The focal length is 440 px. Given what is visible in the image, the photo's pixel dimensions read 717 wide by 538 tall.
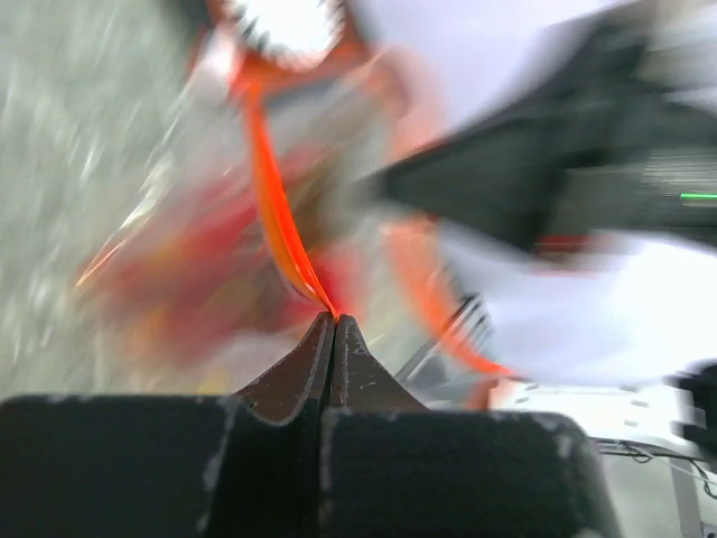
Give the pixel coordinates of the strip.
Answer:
(275, 214)

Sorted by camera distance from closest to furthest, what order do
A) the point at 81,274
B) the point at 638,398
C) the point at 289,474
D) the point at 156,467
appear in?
the point at 156,467 → the point at 289,474 → the point at 81,274 → the point at 638,398

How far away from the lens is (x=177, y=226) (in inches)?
16.94

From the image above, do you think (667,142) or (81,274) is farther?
(81,274)

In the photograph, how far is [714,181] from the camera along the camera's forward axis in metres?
0.16

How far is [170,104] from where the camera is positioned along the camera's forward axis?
446 millimetres

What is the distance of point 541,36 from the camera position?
2.050ft

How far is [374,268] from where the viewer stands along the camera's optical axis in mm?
640

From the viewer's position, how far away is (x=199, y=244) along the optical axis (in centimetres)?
44.3

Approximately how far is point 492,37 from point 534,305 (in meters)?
0.46

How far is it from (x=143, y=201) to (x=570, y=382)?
2.573 feet

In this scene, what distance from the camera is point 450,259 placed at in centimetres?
85.8

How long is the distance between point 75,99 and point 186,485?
0.45 metres

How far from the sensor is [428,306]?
731 millimetres

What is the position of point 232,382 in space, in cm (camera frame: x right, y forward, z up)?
(-12.6, 44.4, -11.2)

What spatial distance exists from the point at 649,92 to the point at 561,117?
0.03 meters

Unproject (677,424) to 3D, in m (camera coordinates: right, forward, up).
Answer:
(0.307, 0.415, -0.146)

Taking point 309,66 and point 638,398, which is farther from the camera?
point 309,66
